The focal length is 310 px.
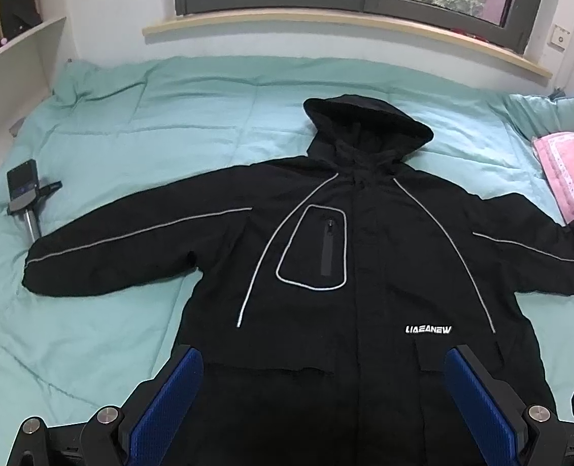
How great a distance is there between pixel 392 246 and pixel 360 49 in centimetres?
67.4

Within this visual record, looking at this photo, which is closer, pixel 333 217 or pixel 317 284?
pixel 317 284

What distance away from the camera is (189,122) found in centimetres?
73.9

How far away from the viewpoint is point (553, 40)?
59.0 centimetres

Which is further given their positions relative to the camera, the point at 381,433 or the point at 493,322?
the point at 493,322

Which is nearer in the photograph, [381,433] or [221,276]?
[381,433]

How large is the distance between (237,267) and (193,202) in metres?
0.159

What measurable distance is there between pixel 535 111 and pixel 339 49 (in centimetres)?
62.0

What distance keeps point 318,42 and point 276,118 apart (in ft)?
1.054

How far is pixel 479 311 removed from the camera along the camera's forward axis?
15.69 inches

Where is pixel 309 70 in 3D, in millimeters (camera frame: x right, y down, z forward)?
(53, -483, 835)

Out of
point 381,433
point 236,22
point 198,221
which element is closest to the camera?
point 381,433

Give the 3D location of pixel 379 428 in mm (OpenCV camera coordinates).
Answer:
(103, 228, 302)

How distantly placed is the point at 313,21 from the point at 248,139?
17.08 inches

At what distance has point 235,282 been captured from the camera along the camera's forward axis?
0.444m

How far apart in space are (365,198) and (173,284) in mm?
363

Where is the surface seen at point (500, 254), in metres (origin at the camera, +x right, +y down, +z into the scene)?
(0.372, 0.033, 0.454)

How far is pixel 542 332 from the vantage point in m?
0.372

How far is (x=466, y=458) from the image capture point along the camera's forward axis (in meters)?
0.255

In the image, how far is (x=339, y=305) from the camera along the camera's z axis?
0.422m

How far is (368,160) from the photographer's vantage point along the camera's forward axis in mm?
602

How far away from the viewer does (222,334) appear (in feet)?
1.279

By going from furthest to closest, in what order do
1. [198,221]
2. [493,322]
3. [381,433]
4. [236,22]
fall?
[236,22] > [198,221] > [493,322] > [381,433]
